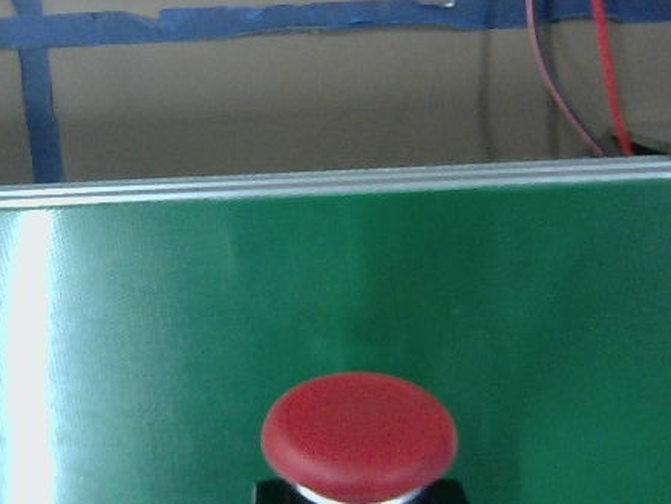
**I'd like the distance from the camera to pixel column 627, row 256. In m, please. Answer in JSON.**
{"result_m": 0.167}

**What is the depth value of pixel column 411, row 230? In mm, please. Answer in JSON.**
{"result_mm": 166}

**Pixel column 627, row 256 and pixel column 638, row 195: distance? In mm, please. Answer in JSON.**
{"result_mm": 14}

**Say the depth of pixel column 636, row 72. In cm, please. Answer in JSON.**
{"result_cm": 22.2}

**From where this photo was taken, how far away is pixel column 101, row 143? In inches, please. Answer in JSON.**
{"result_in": 9.0}

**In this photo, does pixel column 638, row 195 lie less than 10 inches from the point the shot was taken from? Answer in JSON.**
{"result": true}

